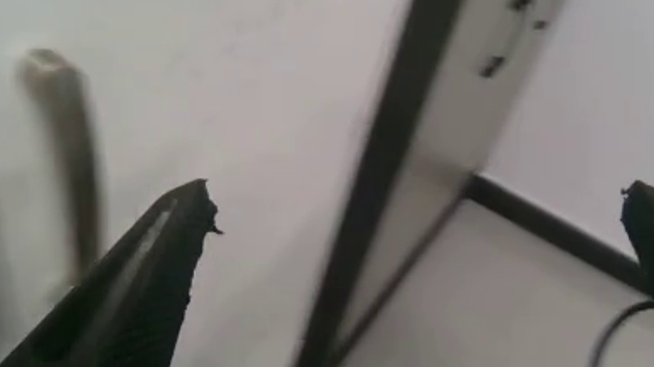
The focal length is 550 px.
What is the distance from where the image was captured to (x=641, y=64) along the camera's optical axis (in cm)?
96.5

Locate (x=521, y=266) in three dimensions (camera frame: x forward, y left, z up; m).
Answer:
(1.168, -0.429, -0.184)

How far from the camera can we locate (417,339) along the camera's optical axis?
0.962 meters

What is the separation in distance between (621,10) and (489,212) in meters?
0.516

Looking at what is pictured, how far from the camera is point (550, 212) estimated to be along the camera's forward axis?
3.858 feet

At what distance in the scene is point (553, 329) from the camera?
1059mm

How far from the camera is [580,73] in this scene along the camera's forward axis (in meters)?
1.026

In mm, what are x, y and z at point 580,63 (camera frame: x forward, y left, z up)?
(1019, -483, 230)

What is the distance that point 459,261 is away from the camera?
1.133m

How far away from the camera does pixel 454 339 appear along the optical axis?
98.1 cm

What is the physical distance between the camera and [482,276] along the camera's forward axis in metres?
1.117

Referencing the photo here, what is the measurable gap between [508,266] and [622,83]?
0.436m

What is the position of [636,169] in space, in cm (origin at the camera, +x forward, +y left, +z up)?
(103.8, -61.3, 3.0)

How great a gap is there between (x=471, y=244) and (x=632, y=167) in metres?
0.364

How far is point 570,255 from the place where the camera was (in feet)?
4.021
